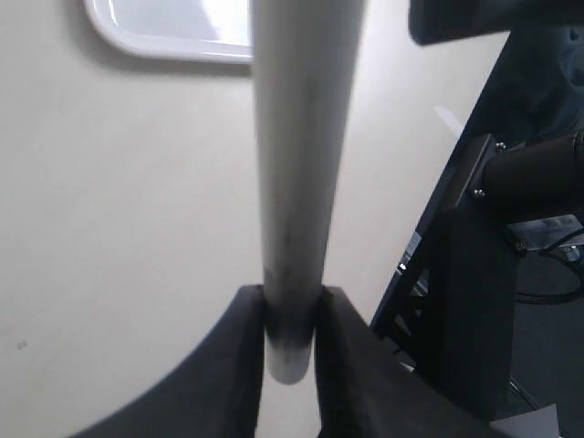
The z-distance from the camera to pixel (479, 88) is 20.1 inches.
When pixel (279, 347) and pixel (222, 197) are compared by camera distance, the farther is pixel (222, 197).
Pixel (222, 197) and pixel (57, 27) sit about 5.6 inches from each other.
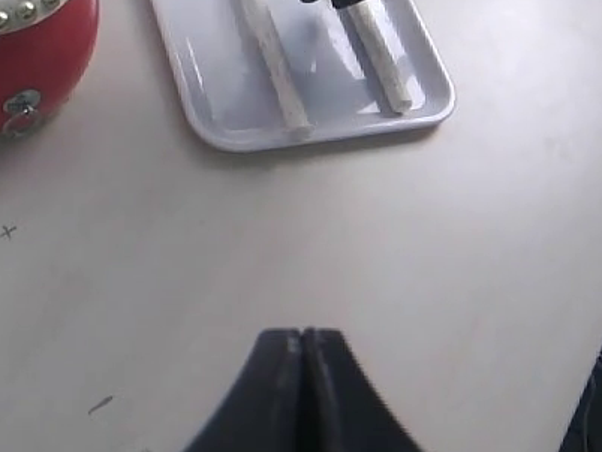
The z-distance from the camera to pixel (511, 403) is 17.1 inches.
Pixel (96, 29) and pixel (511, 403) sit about 12.5 inches from each other.
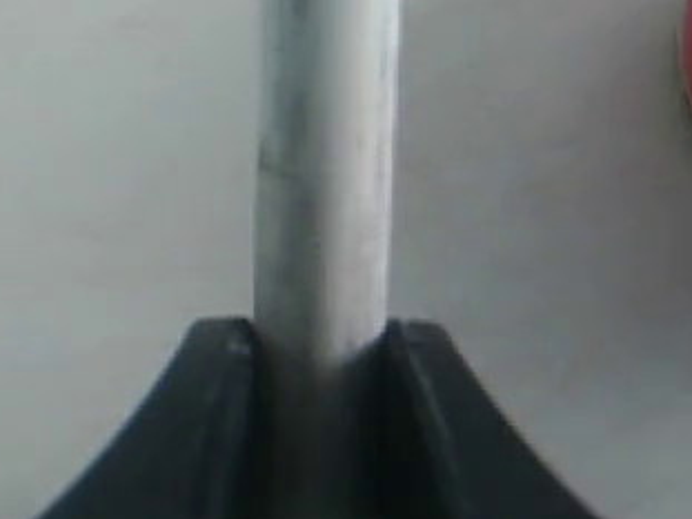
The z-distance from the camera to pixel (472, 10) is 13.2 inches.
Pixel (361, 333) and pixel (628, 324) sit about 8.3 inches from each other.
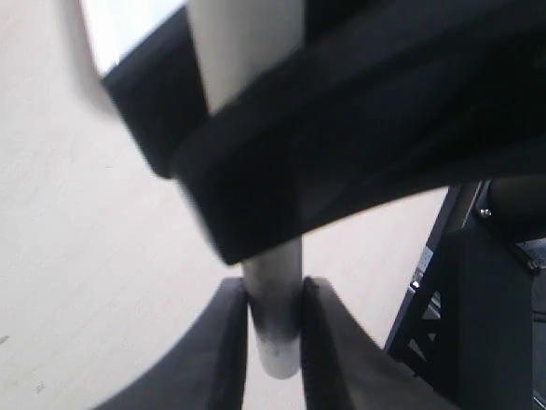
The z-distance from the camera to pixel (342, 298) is 13.9 inches.
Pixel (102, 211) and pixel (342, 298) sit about 7.3 inches from each other.
